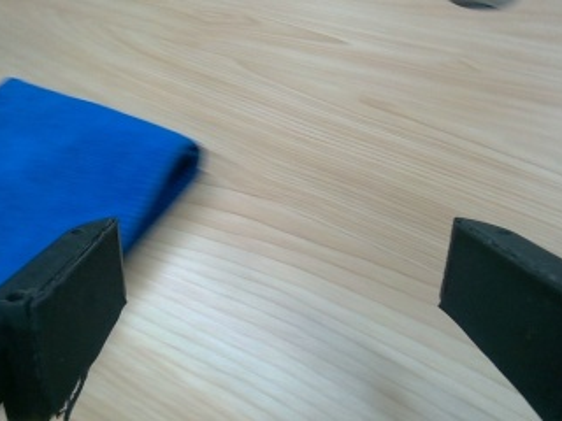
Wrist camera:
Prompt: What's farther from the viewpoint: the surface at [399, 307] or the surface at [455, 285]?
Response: the surface at [399, 307]

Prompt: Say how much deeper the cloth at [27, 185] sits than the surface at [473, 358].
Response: ~40 millimeters

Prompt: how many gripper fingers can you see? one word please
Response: two

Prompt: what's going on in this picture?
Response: a gripper with two dark fingers is over a light wood-grain surface, with a folded blue cloth on the left.

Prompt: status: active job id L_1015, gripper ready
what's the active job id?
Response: it's L_1015

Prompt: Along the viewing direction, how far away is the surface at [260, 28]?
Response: ~287 millimeters

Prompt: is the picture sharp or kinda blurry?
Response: a bit blurry

